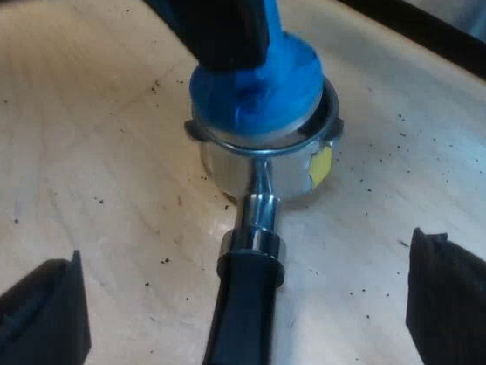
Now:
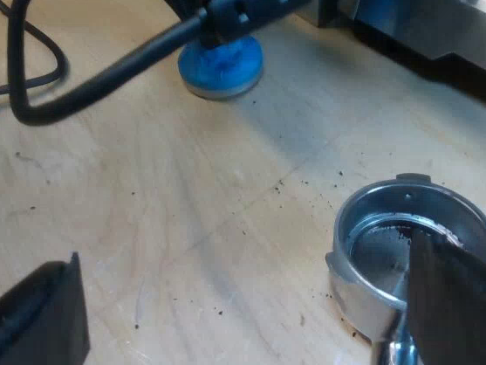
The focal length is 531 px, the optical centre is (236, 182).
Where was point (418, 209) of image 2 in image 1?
hidden
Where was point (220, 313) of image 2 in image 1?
[101, 202]
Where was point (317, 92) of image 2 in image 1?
hidden
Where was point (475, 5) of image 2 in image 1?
out of view
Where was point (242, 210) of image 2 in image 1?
[119, 111]
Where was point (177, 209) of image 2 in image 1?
[53, 113]
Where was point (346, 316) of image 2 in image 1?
[218, 190]
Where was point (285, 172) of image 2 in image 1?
[161, 74]
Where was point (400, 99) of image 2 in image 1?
hidden
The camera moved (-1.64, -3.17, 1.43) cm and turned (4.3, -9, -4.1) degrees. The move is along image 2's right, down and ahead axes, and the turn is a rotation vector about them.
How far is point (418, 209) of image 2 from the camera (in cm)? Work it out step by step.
Match in image 1: hidden, so can't triangulate
Estimated depth ~ 22.0 cm
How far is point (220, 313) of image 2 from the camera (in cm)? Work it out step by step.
Match in image 1: (101, 202)
Lens distortion: small
Corrected for the turn = (101, 202) rotated by (-4.3, 9, 4.1) degrees = (184, 234)
Shift in y = 234 - 313 = -79 px
Pixels from centre = 234 - 182 = 52 px
Depth = (focal length * move down - pixels from centre * move ahead) / shift = (531 * (-3.17) - 52 * 1.43) / (-79) = (-1683.27 - 74.36) / (-79) = -1757.63 / (-79) = 22.2 cm
